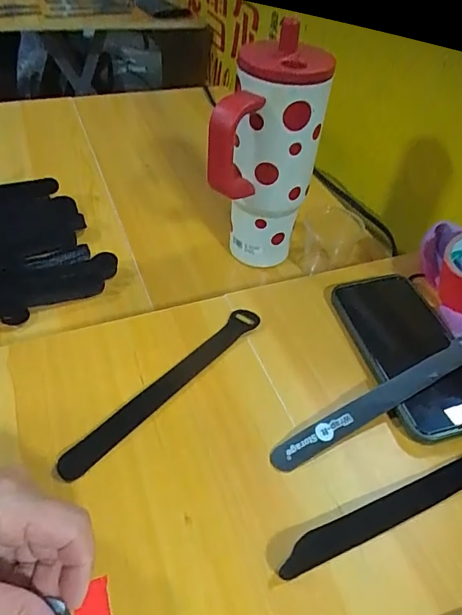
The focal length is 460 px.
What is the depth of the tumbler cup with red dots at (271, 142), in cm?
45.1
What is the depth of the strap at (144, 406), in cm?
35.5
